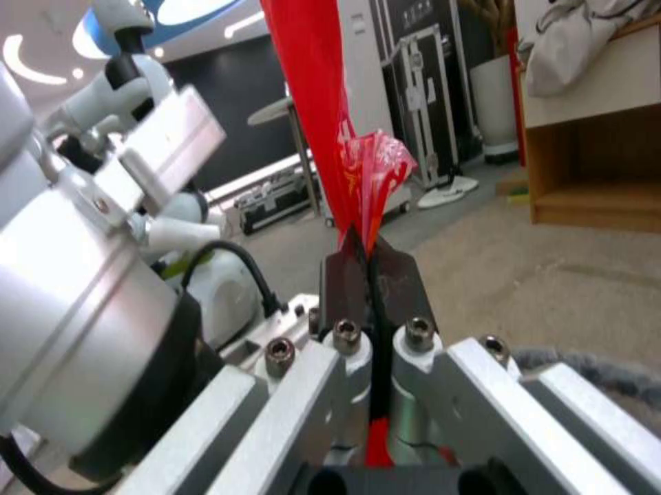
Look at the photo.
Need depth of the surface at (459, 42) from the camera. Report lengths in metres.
2.32

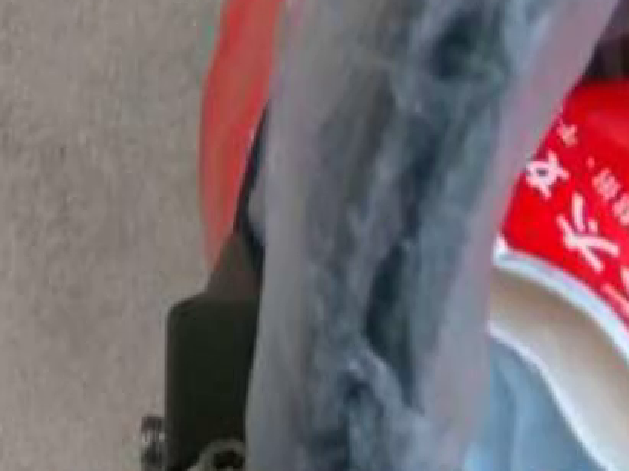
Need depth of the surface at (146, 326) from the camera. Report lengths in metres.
0.38

